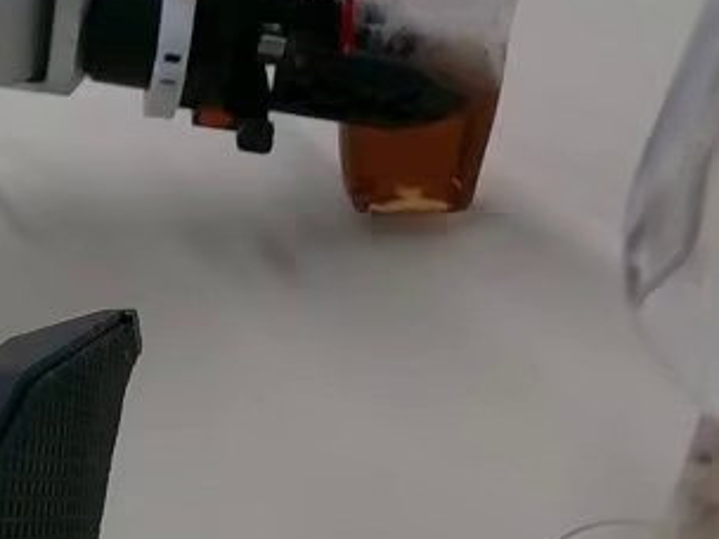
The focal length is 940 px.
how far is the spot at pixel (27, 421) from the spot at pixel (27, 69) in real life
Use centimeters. 29.5 cm.
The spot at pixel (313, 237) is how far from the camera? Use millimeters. 403 mm.
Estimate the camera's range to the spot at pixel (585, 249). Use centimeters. 41.1 cm.
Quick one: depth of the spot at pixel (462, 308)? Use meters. 0.368 m.
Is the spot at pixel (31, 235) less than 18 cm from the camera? No.
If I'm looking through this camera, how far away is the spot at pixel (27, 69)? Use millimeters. 339 mm.
